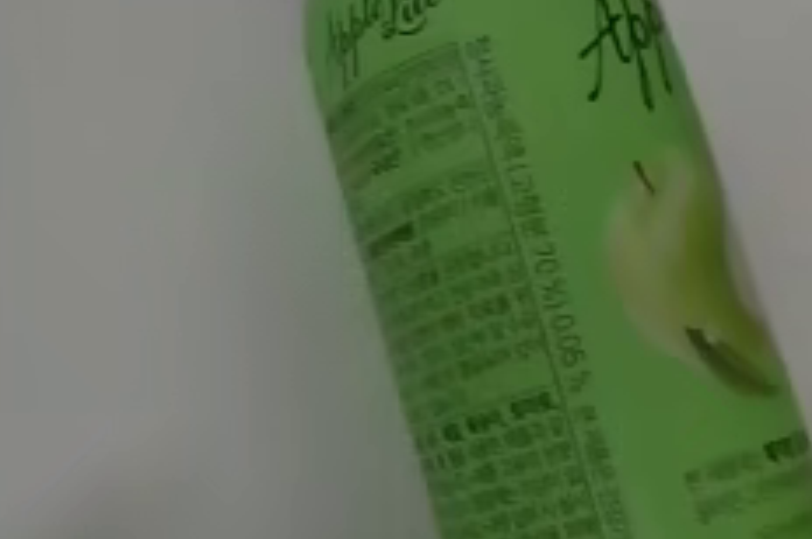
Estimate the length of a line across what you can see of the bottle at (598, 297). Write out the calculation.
Actual size ≈ 5.7 cm
Edge pixels: (394, 361), (732, 256)
Size in the image = √((732 - 394)² + (361 - 256)²) = 354 px
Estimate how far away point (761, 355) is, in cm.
21.8
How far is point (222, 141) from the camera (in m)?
0.261
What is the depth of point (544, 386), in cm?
20.5
